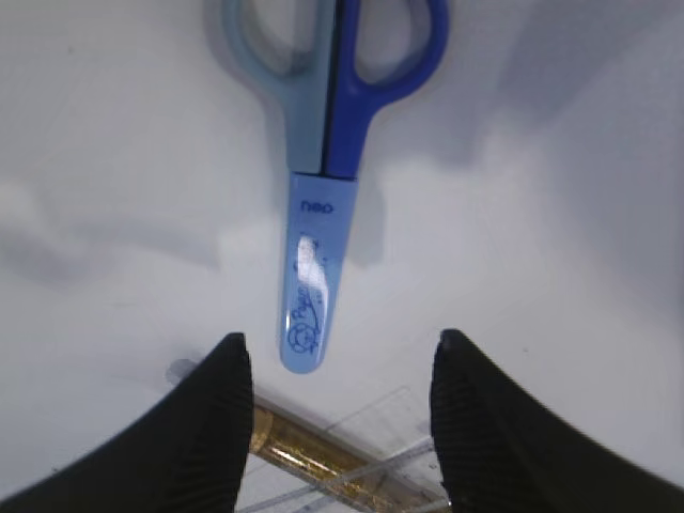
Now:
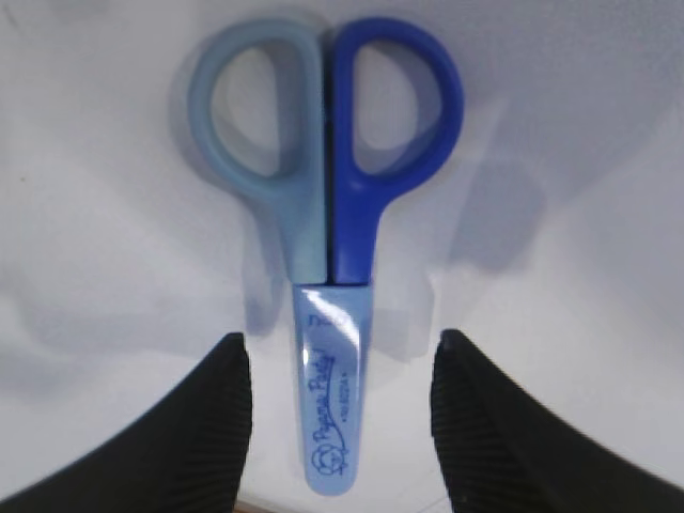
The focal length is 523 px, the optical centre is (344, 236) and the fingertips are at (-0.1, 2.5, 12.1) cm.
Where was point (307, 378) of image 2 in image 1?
[292, 259]
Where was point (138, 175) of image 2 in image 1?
[170, 56]
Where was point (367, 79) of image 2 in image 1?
out of view
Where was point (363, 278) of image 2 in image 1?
[350, 173]
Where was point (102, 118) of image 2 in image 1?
out of view
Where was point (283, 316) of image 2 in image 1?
[279, 200]
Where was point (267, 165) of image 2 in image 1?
[281, 63]
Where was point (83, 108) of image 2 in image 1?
out of view
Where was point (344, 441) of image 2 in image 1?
[318, 322]
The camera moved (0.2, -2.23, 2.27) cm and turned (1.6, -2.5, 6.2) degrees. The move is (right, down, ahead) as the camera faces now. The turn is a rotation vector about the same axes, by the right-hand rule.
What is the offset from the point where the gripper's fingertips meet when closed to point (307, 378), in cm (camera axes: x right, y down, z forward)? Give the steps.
In image 1: (292, 259)
Lens distortion: small
Without the rotation = (292, 259) rotated by (-1.6, 2.5, -6.2) degrees = (318, 278)
Disparity in y = 278 - 378 = -100 px
Pixels from centre = 278 - 236 = 42 px
Depth = (focal length * move down - pixels from centre * move ahead) / disparity = (523 * (-2.23) - 42 * 2.27) / (-100) = (-1166.29 - 95.34) / (-100) = -1261.63 / (-100) = 12.6 cm
Right of the camera = (x - centre x) * depth / focal length = (307 - 344) * 12.6 / 523 = -0.9 cm
Down from the camera = (y - centre y) * depth / focal length = (378 - 236) * 12.6 / 523 = 3.4 cm
Offset = (right, down, depth) - fingertips = (-0.9, 3.4, 12.6) - (-0.1, 2.5, 12.1) = (-0.8, 0.9, 0.5) cm
Is that point where the fingertips would close? maybe
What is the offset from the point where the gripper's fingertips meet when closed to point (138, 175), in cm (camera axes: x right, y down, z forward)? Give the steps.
In image 1: (170, 56)
Lens distortion: small
Without the rotation = (170, 56) rotated by (-1.6, 2.5, -6.2) degrees = (179, 93)
Disparity in y = 93 - 175 = -82 px
Pixels from centre = 93 - 236 = -143 px
Depth = (focal length * move down - pixels from centre * move ahead) / disparity = (523 * (-2.23) - (-143) * 2.27) / (-82) = (-1166.29 - (-324.61)) / (-82) = -841.68 / (-82) = 10.3 cm
Right of the camera = (x - centre x) * depth / focal length = (138 - 344) * 10.3 / 523 = -4.1 cm
Down from the camera = (y - centre y) * depth / focal length = (175 - 236) * 10.3 / 523 = -1.2 cm
Offset = (right, down, depth) - fingertips = (-4.1, -1.2, 10.3) - (-0.1, 2.5, 12.1) = (-4.0, -3.7, -1.8) cm
Is that point where the fingertips would close? no
